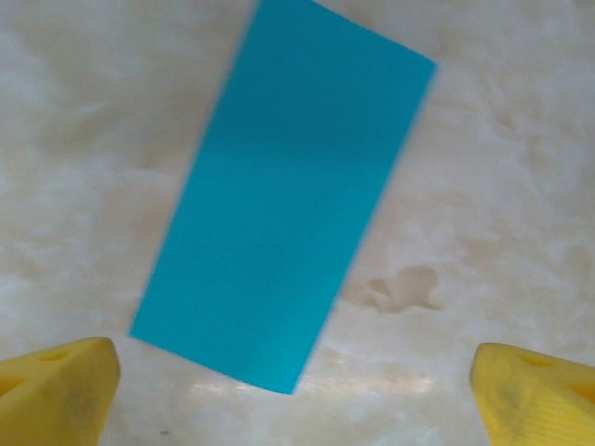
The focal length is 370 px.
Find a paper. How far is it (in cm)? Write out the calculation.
Pixel: (288, 195)
Edges: (205, 365), (353, 23)
Size in pixels = sqrt((353 - 205)**2 + (365 - 23)**2) = 373 px
Physical size ~ 19.7 cm
Distance = focal length * physical size / size in pixels = 370 * 19.7 / 373 = 19.5 cm
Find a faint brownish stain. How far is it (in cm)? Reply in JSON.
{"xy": [399, 289], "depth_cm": 20.6}
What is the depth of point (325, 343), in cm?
20.5
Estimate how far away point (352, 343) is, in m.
0.21
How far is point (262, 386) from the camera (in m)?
0.20
